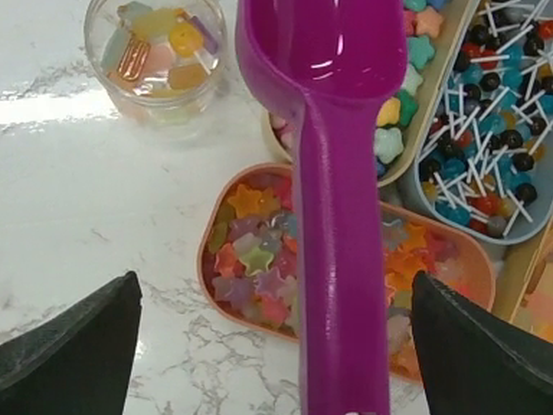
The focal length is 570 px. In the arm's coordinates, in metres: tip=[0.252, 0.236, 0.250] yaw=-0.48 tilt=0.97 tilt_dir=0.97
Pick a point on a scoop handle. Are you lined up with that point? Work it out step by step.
Scoop handle: pixel (344, 327)
Where the gripper would land if it went straight down: (222, 281)
Error right in the picture ≈ 0.019 m
Error up in the picture ≈ -0.008 m
Picture right, in the arm's axes = (cos(yaw), sin(yaw)) = (cos(-0.48), sin(-0.48)) = (0.887, -0.462)
Picture up, in the arm's axes = (-sin(yaw), cos(yaw)) = (0.462, 0.887)
Move = error right * picture right + error up * picture up = 0.019 * (0.887, -0.462) + (-0.008) * (0.462, 0.887) = (0.013, -0.016) m
Goal = tip + move = (0.252, 0.236) + (0.013, -0.016) = (0.265, 0.220) m
Length of the move = sqrt(0.013^2 + (-0.016)^2) = 0.021 m
Lined up (within 0.02 m)? 0.021 >= 0.02, so no
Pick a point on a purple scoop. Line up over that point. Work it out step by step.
Purple scoop: pixel (321, 46)
Where the gripper would land if it went straight down: (222, 281)
Error right in the picture ≈ 0.025 m
Error up in the picture ≈ 0.090 m
Picture right, in the arm's axes = (cos(yaw), sin(yaw)) = (cos(-0.48), sin(-0.48)) = (0.887, -0.462)
Picture up, in the arm's axes = (-sin(yaw), cos(yaw)) = (0.462, 0.887)
Move = error right * picture right + error up * picture up = 0.025 * (0.887, -0.462) + 0.090 * (0.462, 0.887) = (0.064, 0.068) m
Goal = tip + move = (0.252, 0.236) + (0.064, 0.068) = (0.316, 0.304) m
Length of the move = sqrt(0.064^2 + 0.068^2) = 0.093 m
Lined up before moving (within 0.02 m)? 0.093 >= 0.02, so no
